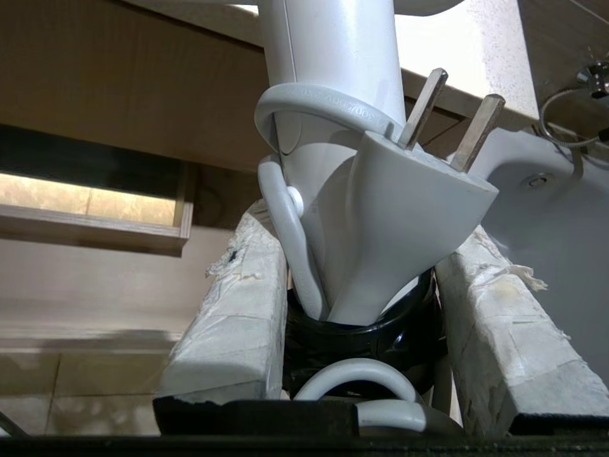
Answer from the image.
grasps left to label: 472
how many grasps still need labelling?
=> 472 grasps
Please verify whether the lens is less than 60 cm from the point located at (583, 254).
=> no
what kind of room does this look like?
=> it looks like a bathroom, with a basin off to the right.
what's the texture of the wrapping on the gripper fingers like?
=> wrinkled and torn
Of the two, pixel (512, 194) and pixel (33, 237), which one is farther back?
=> pixel (512, 194)
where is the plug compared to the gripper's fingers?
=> the plug is between the two gripper fingers.
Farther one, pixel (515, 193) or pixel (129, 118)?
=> pixel (515, 193)
